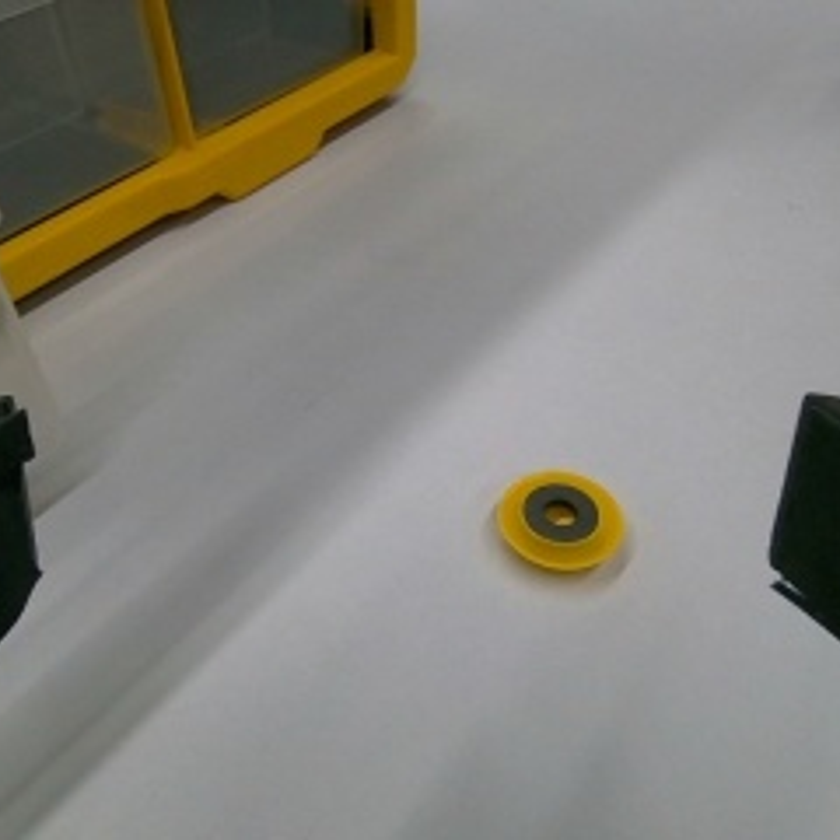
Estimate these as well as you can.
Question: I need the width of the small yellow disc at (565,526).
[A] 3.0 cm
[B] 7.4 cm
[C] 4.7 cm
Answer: A

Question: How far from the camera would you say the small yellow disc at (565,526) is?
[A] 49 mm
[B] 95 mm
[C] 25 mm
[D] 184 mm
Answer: D

